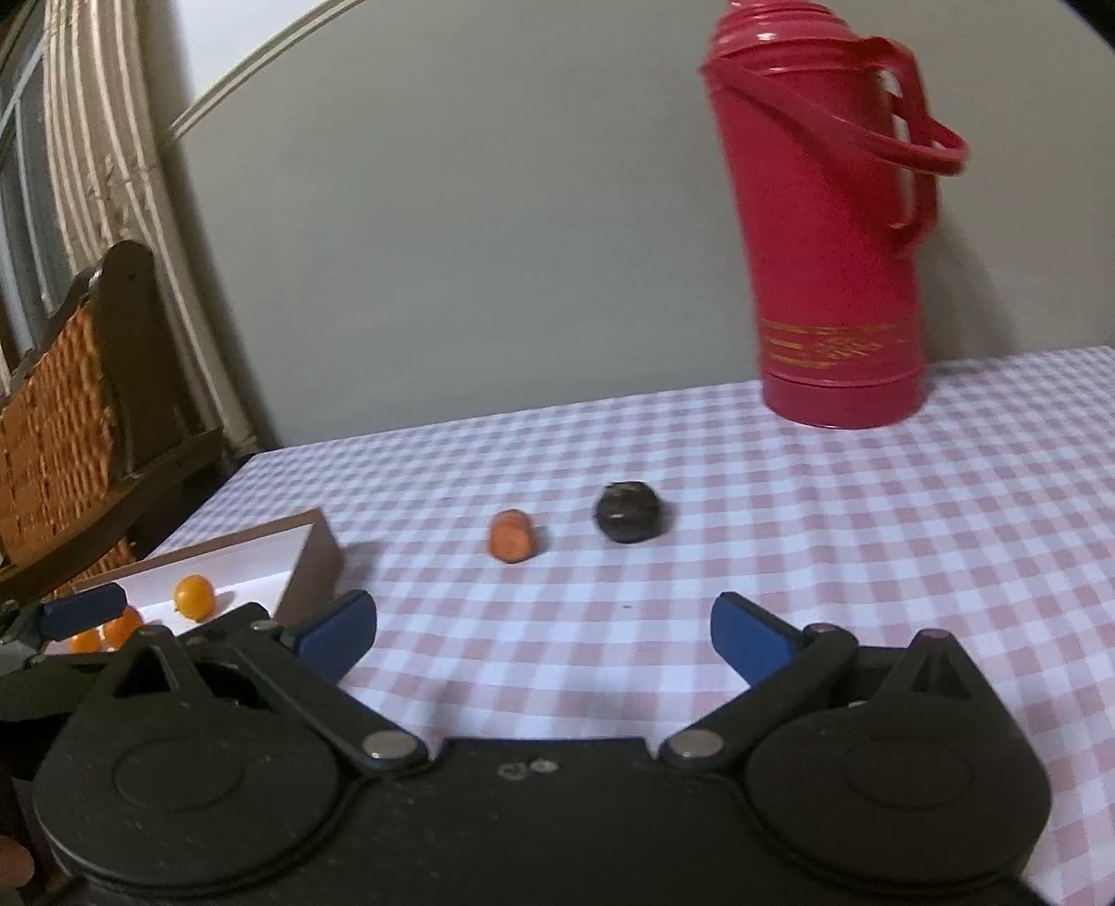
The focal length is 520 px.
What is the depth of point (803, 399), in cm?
35.8
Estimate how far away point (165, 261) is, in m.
0.57
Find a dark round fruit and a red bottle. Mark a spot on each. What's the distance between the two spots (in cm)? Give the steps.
Dark round fruit: pixel (628, 507), depth ≈ 29.7 cm
Red bottle: pixel (830, 221), depth ≈ 27.9 cm
Difference across the image ≈ 23.5 cm
Depth difference = 29.7 − 27.9 = 1.8 cm
Total distance = √(difference across the image² + depth difference²) = √(23.5² + 1.8²) = 23.6 cm
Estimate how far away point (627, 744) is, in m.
0.06
